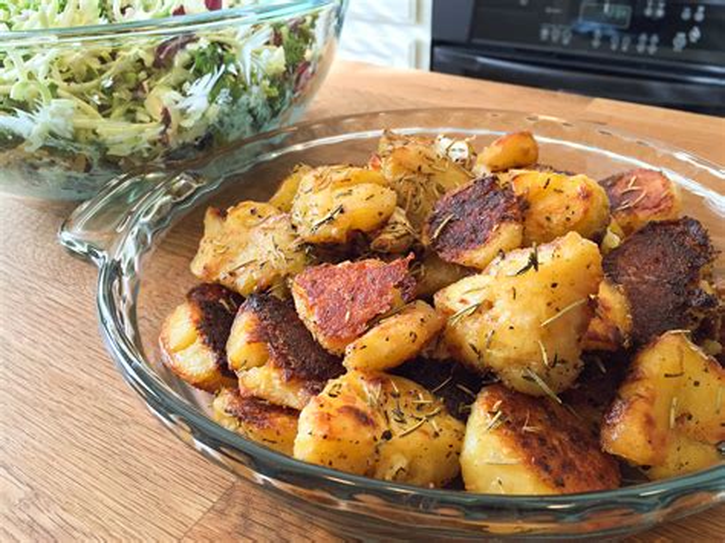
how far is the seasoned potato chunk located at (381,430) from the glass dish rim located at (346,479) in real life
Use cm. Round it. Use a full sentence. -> The vector from the glass dish rim located at (346,479) to the seasoned potato chunk located at (381,430) has a length of 5 centimeters.
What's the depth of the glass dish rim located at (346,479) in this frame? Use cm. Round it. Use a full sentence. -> Relative to the camera, the glass dish rim located at (346,479) sits at a depth of 33 centimeters.
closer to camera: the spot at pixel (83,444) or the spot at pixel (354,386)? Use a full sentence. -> Checking the spot at pixel (83,444) against the spot at pixel (354,386), the one with less depth is the spot at pixel (354,386).
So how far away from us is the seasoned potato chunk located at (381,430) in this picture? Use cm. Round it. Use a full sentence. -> The distance from the camera to the seasoned potato chunk located at (381,430) is 37 centimeters.
